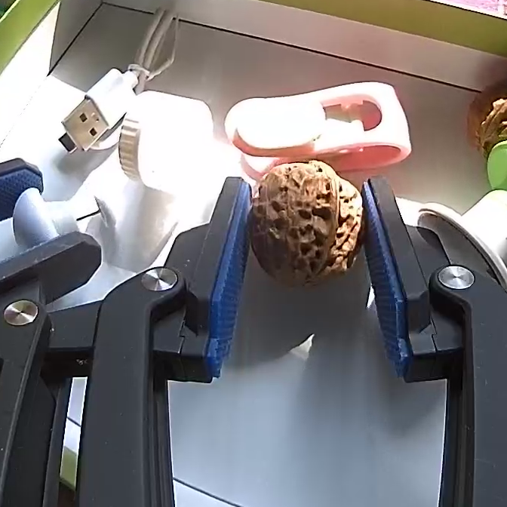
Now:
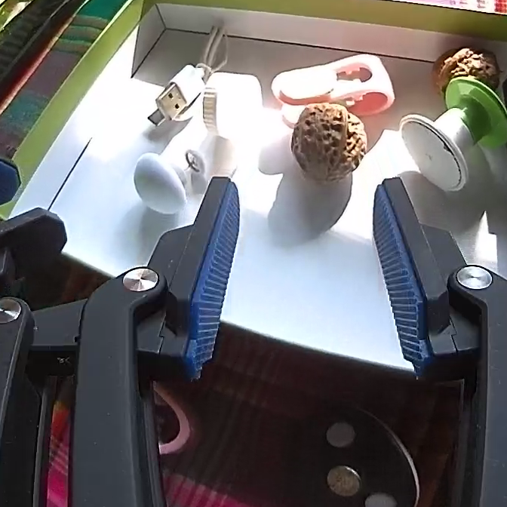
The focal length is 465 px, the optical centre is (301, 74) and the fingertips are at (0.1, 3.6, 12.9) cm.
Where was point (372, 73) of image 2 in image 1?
[381, 112]
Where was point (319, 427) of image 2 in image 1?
out of view
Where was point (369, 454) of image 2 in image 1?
out of view
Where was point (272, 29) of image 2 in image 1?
[242, 20]
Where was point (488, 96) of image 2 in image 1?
out of view
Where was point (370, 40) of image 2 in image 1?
[381, 48]
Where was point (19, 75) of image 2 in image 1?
out of view
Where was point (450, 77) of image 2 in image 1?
[500, 132]
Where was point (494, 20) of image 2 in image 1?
out of view
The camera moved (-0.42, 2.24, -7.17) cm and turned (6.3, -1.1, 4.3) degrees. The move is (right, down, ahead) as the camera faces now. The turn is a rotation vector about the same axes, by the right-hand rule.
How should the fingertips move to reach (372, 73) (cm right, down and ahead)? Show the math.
In image 1: (381, 112)
Lens distortion: small
Without the rotation = (381, 112) rotated by (-6.3, 1.1, -4.3) degrees = (396, 158)
Disparity in y = 158 - 73 = 85 px
Pixels from centre = 158 - 74 = 84 px
Depth = (focal length × move down - pixels from centre × move ahead) / disparity = (465 × 2.24 - 84 × (-7.17)) / 85 = (1041.6 - (-602.28)) / 85 = 1643.88 / 85 = 19.3 cm
Right of the camera = (x - centre x) × depth / focal length = (372 - 301) × 19.3 / 465 = 2.9 cm
Down from the camera = (y - centre y) × depth / focal length = (73 - 74) × 19.3 / 465 = 0.0 cm
From the fingertips = (right, down, depth) - fingertips = (2.9, 0.0, 19.3) - (0.1, 3.6, 12.9) = (2.8, -3.6, 6.4) cm
Between the fingers? no
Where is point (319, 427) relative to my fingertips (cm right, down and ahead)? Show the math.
In image 1: out of view, so can't triangulate
Depth by eye ≈ 11.0 cm
Right of the camera ≈ 0.6 cm
Down from the camera ≈ 10.6 cm
From the fingertips = (right, down, depth) - fingertips = (0.6, 10.6, 11.0) - (0.1, 3.6, 12.9) = (0.5, 7.0, -1.9) cm
Between the fingers? no
